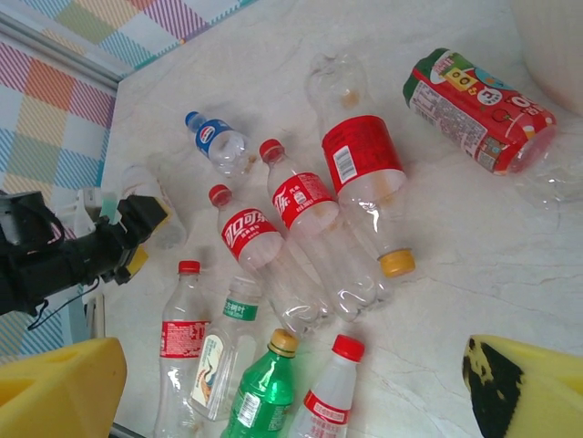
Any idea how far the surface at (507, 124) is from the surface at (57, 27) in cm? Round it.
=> around 85 cm
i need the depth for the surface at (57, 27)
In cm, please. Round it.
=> around 73 cm
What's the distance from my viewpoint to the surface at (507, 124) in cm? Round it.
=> around 28 cm
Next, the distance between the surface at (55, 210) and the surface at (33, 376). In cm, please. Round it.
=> around 83 cm
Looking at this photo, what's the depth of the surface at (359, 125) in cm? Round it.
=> around 35 cm
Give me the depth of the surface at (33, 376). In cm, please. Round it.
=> around 7 cm
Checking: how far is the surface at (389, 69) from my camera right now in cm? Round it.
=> around 42 cm
